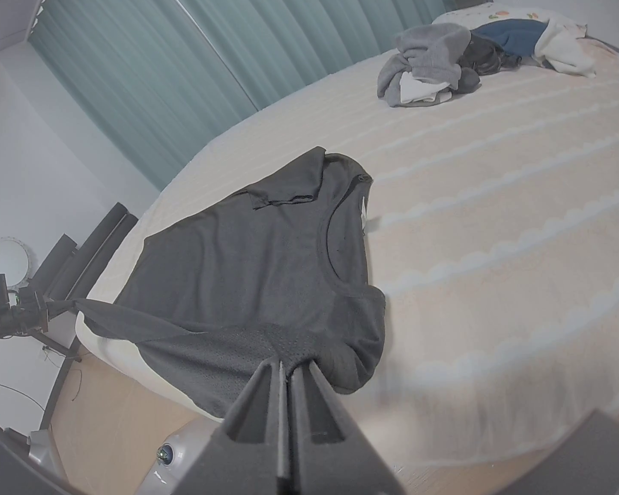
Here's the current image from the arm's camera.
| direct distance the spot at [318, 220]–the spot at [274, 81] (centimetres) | 161 |
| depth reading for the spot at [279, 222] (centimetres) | 32 |
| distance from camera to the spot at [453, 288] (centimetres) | 16 |
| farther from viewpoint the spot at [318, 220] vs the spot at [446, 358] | spot at [318, 220] |
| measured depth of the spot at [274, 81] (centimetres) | 137 |
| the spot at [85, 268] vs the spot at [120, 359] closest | spot at [120, 359] |
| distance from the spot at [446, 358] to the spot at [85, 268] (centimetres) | 251 |
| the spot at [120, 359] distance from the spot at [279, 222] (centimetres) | 42 |
